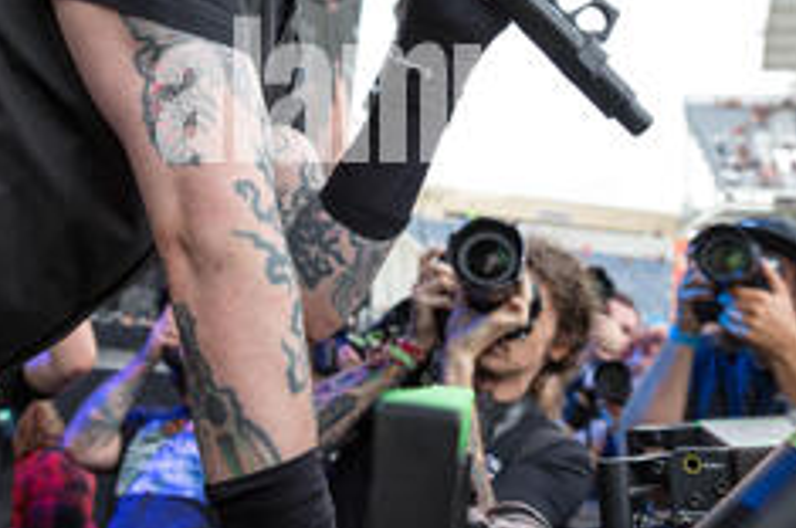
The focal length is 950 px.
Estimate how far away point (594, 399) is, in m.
3.111
